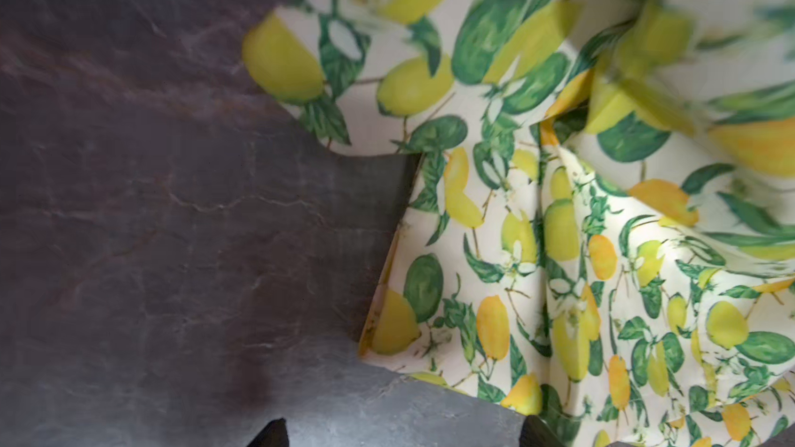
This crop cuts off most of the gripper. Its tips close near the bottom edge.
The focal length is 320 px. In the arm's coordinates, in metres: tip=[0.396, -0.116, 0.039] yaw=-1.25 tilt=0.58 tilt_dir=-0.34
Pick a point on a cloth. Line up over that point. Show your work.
Cloth: pixel (618, 285)
Spot straight below the gripper: (372, 395)
Error right in the image ≈ 0.124 m
Error up in the image ≈ 0.035 m
Image right, in the arm's axes = (cos(yaw), sin(yaw)) = (cos(-1.25), sin(-1.25)) = (0.315, -0.949)
Image up, in the arm's axes = (-sin(yaw), cos(yaw)) = (0.949, 0.315)
Move = error right × image right + error up × image up = 0.124 × (0.315, -0.949) + 0.035 × (0.949, 0.315) = (0.072, -0.107) m
New position = tip + move = (0.396, -0.116) + (0.072, -0.107) = (0.468, -0.223) m
Length of the move = √(0.072² + (-0.107)²) = 0.129 m
Lined up before moving (within 0.02 m)? 0.129 ≥ 0.02, so no
